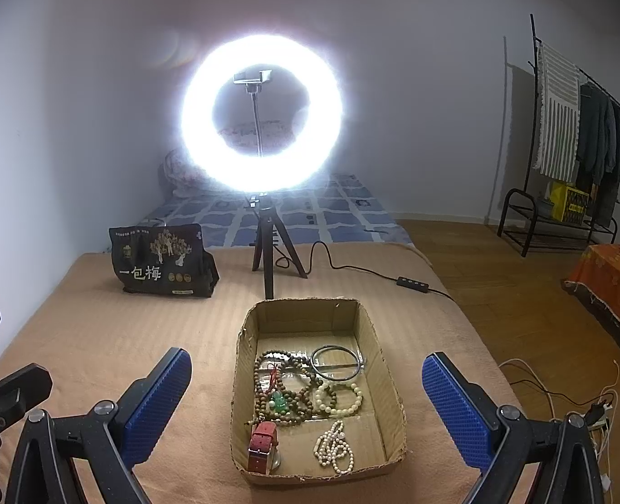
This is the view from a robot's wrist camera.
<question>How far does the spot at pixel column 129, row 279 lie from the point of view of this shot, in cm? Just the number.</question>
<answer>51.0</answer>
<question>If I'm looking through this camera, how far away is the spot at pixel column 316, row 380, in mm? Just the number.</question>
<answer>340</answer>
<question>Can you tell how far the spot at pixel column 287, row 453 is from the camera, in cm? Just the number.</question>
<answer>25.0</answer>
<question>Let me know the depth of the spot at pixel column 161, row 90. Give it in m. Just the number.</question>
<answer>1.047</answer>
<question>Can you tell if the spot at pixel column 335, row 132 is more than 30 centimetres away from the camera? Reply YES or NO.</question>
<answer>YES</answer>
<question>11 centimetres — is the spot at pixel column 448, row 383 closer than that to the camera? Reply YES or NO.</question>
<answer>YES</answer>
